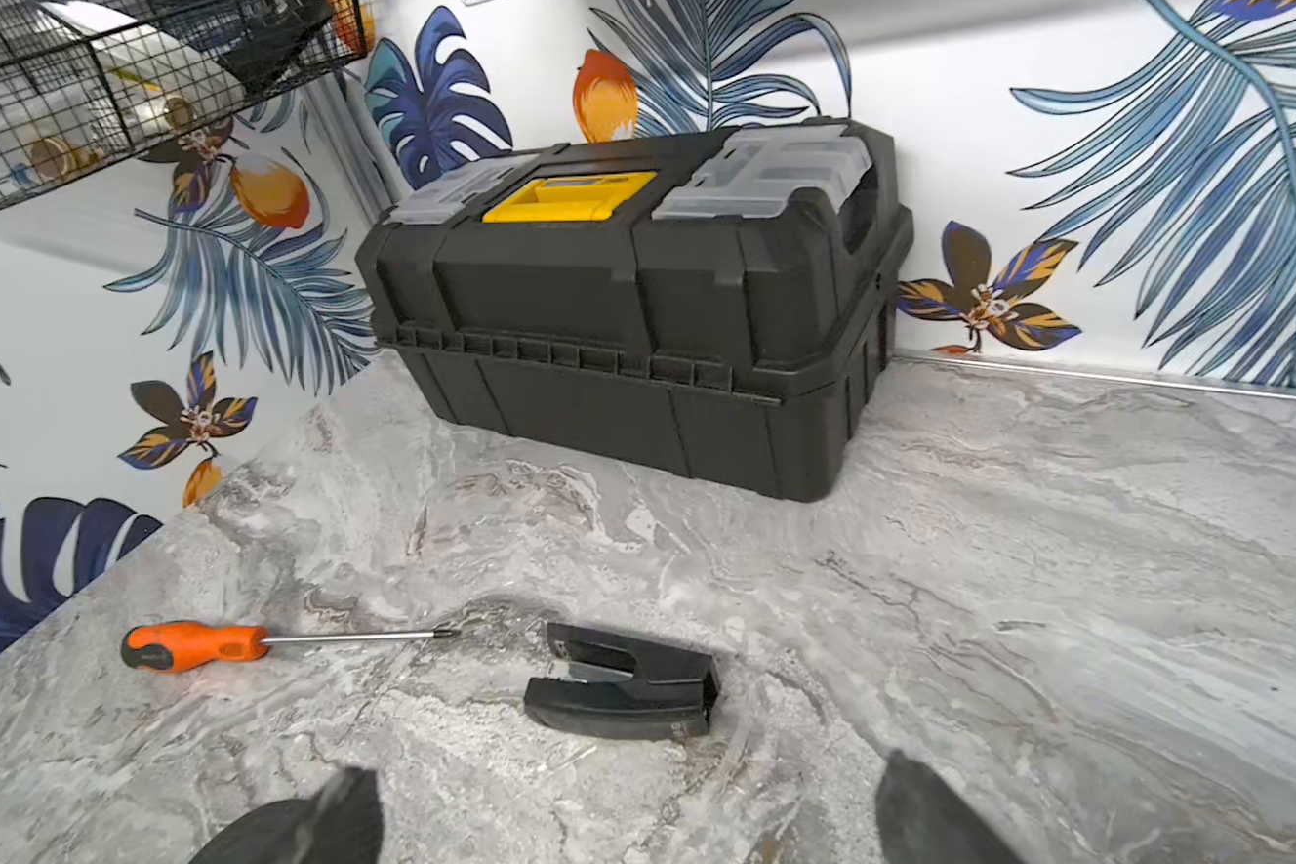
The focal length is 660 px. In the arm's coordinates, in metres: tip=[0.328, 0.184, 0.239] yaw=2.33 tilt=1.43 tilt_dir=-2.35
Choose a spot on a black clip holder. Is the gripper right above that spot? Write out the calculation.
Black clip holder: pixel (620, 694)
Spot straight below the gripper: below the picture
Gap right in the picture ≈ -0.060 m
Gap up in the picture ≈ 0.159 m
Picture right, in the arm's axes = (cos(yaw), sin(yaw)) = (cos(2.33), sin(2.33)) = (-0.688, 0.725)
Picture up, in the arm's axes = (-sin(yaw), cos(yaw)) = (-0.725, -0.688)
Move = gap right * picture right + gap up * picture up = -0.060 * (-0.688, 0.725) + 0.159 * (-0.725, -0.688) = (-0.074, -0.153) m
Goal = tip + move = (0.328, 0.184) + (-0.074, -0.153) = (0.254, 0.031) m
Distance to move = sqrt((-0.074)^2 + (-0.153)^2) = 0.170 m
Lined up (within 0.02 m)? 0.170 >= 0.02, so no
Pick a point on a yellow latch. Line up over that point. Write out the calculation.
Yellow latch: pixel (571, 199)
Spot straight below the gripper: below the picture
Gap right in the picture ≈ -0.061 m
Gap up in the picture ≈ 0.426 m
Picture right, in the arm's axes = (cos(yaw), sin(yaw)) = (cos(2.33), sin(2.33)) = (-0.688, 0.725)
Picture up, in the arm's axes = (-sin(yaw), cos(yaw)) = (-0.725, -0.688)
Move = gap right * picture right + gap up * picture up = -0.061 * (-0.688, 0.725) + 0.426 * (-0.725, -0.688) = (-0.267, -0.337) m
Goal = tip + move = (0.328, 0.184) + (-0.267, -0.337) = (0.061, -0.153) m
Distance to move = sqrt((-0.267)^2 + (-0.337)^2) = 0.430 m
Lined up before moving (within 0.02 m)? 0.430 >= 0.02, so no
